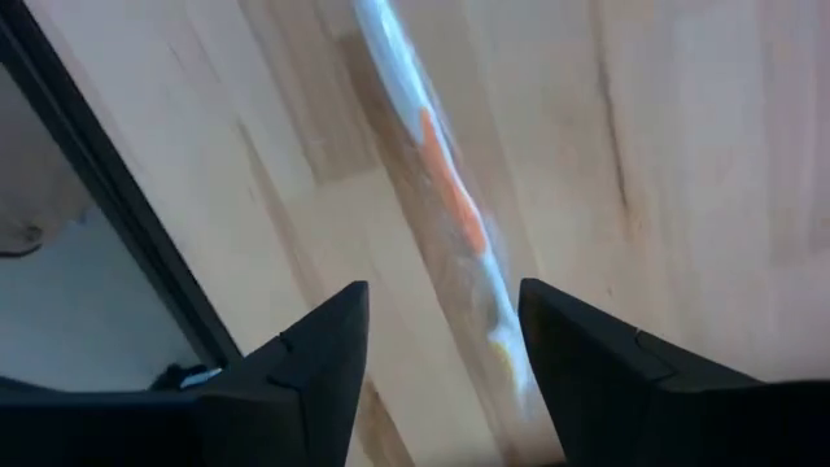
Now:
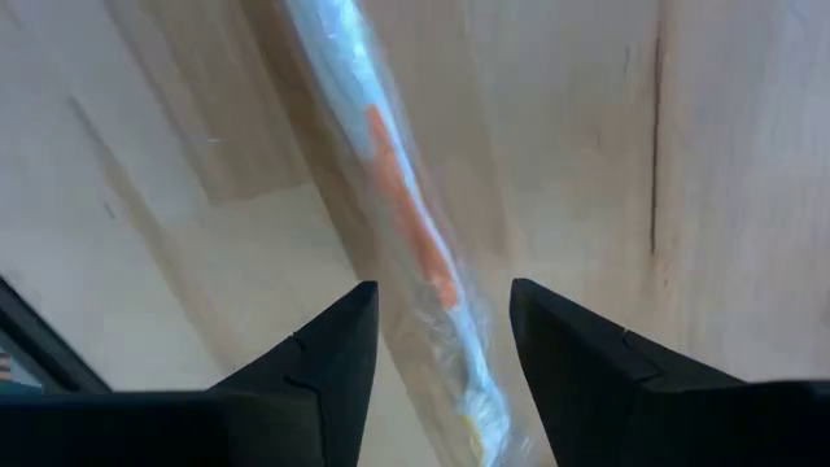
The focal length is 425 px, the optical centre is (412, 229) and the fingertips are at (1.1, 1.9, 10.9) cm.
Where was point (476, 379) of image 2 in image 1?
[504, 315]
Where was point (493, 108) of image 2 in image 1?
[500, 104]
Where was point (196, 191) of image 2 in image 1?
[309, 177]
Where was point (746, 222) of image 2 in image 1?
[693, 181]
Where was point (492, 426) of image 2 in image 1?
[517, 354]
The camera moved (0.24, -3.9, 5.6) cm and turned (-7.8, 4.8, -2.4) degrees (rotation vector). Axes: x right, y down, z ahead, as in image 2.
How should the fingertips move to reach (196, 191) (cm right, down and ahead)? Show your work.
Same point in image 1: (309, 177)
Lens distortion: small
Without the rotation = (309, 177) rotated by (7.8, -4.8, 2.4) degrees = (271, 110)
Disparity in y = 110 − 191 = -81 px
Pixels from centre = 110 − 229 = -119 px
Depth = (focal length × move down − pixels from centre × move ahead) ÷ disparity = (425 × (-3.9) − (-119) × 5.6) ÷ (-81) = (-1657.5 − (-666.4)) ÷ (-81) = -991.1 ÷ (-81) = 12.2 cm
Right of the camera = (x − centre x) × depth ÷ focal length = (196 − 412) × 12.2 ÷ 425 = -6.2 cm
Down from the camera = (y − centre y) × depth ÷ focal length = (191 − 229) × 12.2 ÷ 425 = -1.1 cm
Offset = (right, down, depth) − fingertips = (-6.2, -1.1, 12.2) − (1.1, 1.9, 10.9) = (-7.3, -3.0, 1.3) cm
Would closing now pinch that exact spot? no
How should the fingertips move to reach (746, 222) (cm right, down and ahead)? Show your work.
Same point in image 1: (693, 181)
Lens distortion: small
Without the rotation = (693, 181) rotated by (7.8, -4.8, 2.4) degrees = (653, 136)
Disparity in x = 653 − 746 = -93 px
Pixels from centre = 653 − 412 = 241 px
Depth = (focal length × move right − pixels from centre × move ahead) ÷ disparity = (425 × 0.24 − 241 × 5.6) ÷ (-93) = (102 − 1349.6) ÷ (-93) = -1247.6 ÷ (-93) = 13.4 cm
Right of the camera ≈ 10.7 cm
Down from the camera ≈ -0.2 cm
Offset = (right, down, depth) − fingertips = (10.7, -0.2, 13.4) − (1.1, 1.9, 10.9) = (9.6, -2.1, 2.5) cm
Would closing now pinch that exact spot? no
